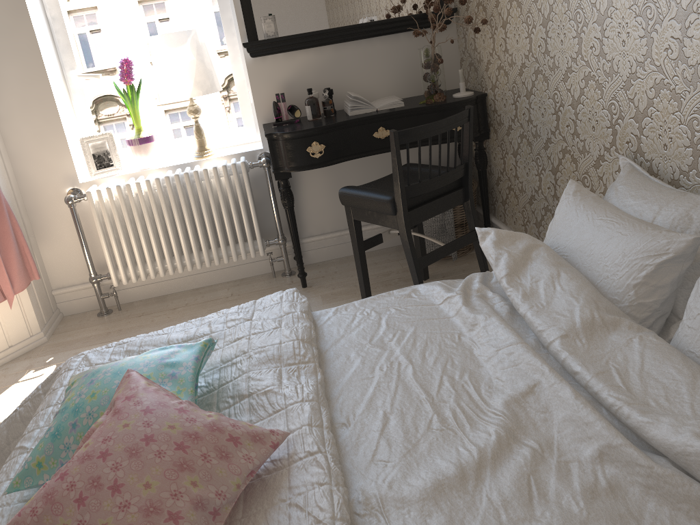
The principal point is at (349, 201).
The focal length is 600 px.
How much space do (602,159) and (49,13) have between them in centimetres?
273

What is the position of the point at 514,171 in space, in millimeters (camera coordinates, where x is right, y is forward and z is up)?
(770, 2824, 140)

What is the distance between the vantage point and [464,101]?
288cm

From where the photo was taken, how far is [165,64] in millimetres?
2971

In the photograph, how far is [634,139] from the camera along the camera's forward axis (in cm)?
186

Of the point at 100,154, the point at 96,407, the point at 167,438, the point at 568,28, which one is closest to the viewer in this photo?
the point at 167,438

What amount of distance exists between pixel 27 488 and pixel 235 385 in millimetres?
432

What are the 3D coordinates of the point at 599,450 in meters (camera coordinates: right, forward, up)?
(0.42, 1.02, -0.42)

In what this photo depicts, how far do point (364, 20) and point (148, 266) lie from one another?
169cm

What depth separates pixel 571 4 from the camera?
2.06 m

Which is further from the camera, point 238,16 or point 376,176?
point 376,176

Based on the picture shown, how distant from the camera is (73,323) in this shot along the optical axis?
123 inches

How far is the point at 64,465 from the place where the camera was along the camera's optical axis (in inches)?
39.5

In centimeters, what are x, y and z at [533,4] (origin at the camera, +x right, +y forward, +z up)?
(71, 232, 76)

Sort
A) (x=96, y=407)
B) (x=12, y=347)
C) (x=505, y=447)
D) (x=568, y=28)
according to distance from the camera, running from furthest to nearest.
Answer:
(x=12, y=347), (x=568, y=28), (x=96, y=407), (x=505, y=447)

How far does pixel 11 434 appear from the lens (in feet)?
5.35

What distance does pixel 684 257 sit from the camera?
1343 mm

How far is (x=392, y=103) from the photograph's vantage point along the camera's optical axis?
2.97 m

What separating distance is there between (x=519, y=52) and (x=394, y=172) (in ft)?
2.55

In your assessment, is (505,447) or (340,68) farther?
(340,68)

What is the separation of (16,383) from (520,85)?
2.53 metres

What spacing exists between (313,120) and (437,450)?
2.09 meters

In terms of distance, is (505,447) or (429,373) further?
(429,373)
